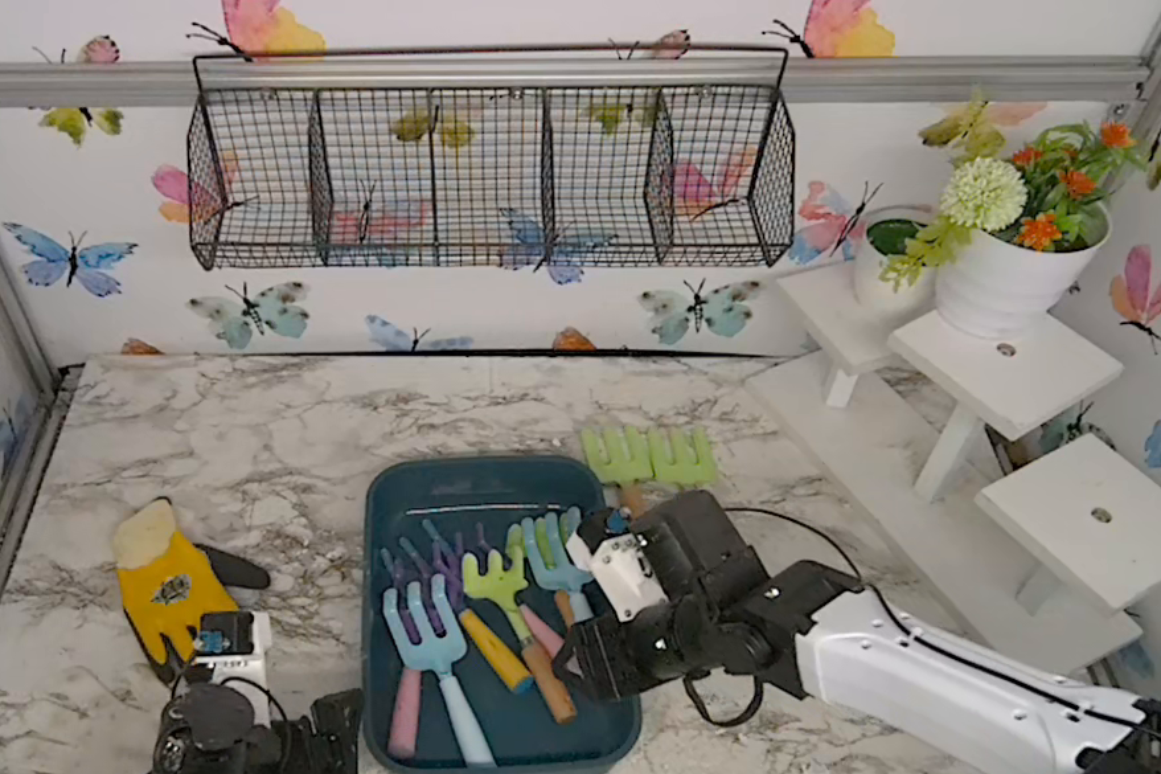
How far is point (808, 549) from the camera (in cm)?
108.0
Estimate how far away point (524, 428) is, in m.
1.184
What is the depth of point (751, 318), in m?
1.238
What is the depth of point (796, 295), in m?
1.097
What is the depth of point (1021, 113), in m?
1.008
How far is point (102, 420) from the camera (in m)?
1.192
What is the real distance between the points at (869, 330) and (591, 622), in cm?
50.7
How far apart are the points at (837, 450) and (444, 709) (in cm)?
55.6
